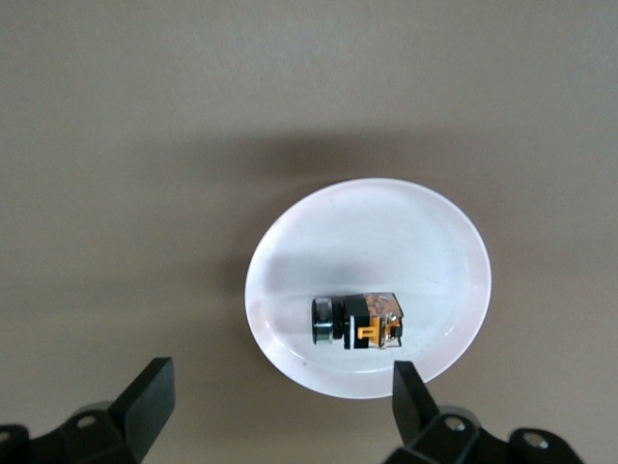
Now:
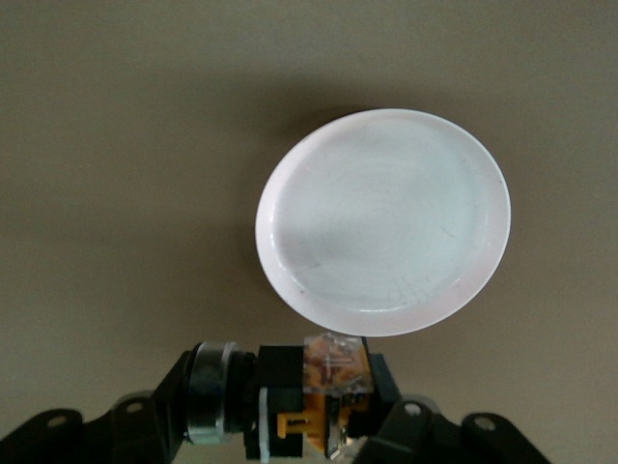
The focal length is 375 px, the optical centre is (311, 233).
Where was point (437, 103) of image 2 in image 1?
[394, 166]
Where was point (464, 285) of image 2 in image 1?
[462, 329]
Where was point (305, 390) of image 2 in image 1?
moved
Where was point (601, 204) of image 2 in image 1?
[572, 226]
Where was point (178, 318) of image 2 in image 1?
[188, 412]
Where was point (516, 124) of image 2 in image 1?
[471, 170]
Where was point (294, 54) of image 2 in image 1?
[253, 148]
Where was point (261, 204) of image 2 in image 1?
[247, 288]
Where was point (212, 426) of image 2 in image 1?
moved
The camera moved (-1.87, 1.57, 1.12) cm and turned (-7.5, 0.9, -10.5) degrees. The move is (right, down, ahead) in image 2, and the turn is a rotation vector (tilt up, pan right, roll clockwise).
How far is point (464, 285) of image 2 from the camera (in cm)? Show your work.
In image 1: (462, 329)
Lens distortion: small
With the camera's turn undone = (462, 329) rotated by (7.5, -0.9, 10.5) degrees = (436, 302)
Disparity in x = 436 - 464 = -28 px
Pixels from centre = 436 - 311 = 125 px
Depth = (focal length * move right - pixels from centre * move ahead) / disparity = (375 * (-1.87) - 125 * 1.12) / (-28) = (-701.25 - 140) / (-28) = -841.25 / (-28) = 30.0 cm
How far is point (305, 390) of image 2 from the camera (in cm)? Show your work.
In image 1: it moved, so can't triangulate
Estimated depth ≈ 12.0 cm
